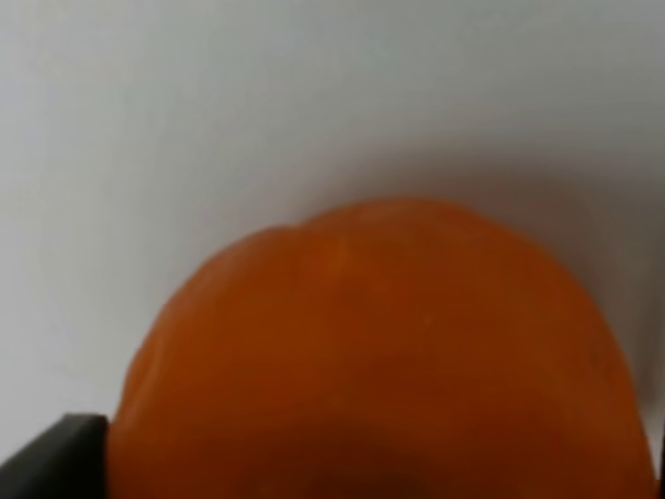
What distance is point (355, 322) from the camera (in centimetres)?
9.6

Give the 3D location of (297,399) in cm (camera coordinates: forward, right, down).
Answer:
(9.2, -0.4, 1.6)

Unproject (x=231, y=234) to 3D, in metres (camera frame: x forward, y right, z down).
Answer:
(0.145, -0.017, -0.003)

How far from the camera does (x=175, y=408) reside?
0.315 feet

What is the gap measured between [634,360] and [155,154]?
88mm

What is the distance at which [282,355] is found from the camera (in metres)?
0.094

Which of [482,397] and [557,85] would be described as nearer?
[482,397]

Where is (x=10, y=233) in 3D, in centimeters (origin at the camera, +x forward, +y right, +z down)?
(15.4, -5.8, -0.3)

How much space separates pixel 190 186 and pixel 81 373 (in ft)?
0.152

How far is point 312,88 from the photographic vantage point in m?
0.133

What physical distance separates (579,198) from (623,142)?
11 mm

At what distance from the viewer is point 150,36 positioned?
0.443 ft

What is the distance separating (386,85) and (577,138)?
31mm

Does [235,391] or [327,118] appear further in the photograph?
[327,118]

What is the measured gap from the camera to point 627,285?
0.136m

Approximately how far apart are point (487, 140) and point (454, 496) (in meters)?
0.060

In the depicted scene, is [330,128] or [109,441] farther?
[330,128]

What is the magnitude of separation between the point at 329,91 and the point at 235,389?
5.7 cm

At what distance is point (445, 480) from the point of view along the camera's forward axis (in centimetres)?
9.1

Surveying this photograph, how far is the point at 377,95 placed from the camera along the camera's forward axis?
0.131 metres

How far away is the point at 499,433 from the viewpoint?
0.091m
